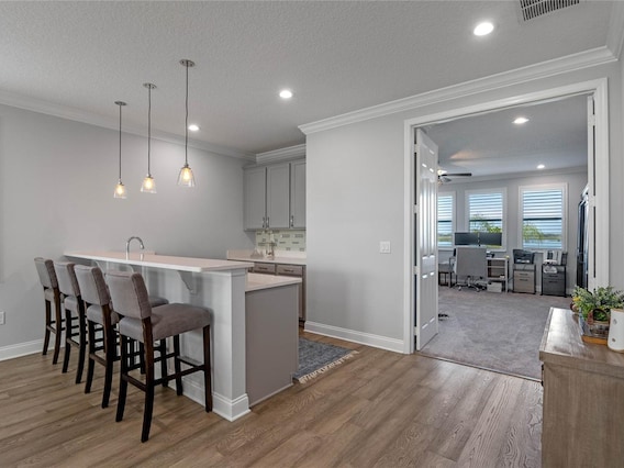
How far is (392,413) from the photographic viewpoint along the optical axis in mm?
2418

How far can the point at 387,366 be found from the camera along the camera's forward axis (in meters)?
3.26

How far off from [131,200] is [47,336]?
1.77 meters

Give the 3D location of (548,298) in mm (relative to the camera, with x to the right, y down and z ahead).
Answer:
(4745, 1288, 6856)

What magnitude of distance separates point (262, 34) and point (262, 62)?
0.39 meters

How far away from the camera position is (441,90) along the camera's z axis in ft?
10.7

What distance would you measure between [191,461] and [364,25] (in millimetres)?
2843

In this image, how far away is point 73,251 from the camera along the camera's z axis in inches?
155

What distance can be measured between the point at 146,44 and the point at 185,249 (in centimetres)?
309

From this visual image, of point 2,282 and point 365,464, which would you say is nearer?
point 365,464

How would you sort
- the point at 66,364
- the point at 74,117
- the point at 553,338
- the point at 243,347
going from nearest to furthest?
the point at 553,338, the point at 243,347, the point at 66,364, the point at 74,117

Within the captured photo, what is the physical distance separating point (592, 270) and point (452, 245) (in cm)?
636

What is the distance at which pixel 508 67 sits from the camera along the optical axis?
2.83 metres

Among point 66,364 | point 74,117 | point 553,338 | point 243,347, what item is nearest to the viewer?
point 553,338

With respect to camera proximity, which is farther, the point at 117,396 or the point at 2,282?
the point at 2,282

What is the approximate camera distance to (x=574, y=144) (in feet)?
17.1

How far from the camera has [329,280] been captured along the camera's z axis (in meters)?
4.26

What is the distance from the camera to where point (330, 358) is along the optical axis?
135 inches

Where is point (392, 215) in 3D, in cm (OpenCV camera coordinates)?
(87, -19, 369)

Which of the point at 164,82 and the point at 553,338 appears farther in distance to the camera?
the point at 164,82

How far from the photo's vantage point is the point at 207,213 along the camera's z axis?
5.36 metres

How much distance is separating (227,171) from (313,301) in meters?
2.64

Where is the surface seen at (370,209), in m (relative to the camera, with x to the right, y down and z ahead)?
(0.66, -0.28, 3.88)
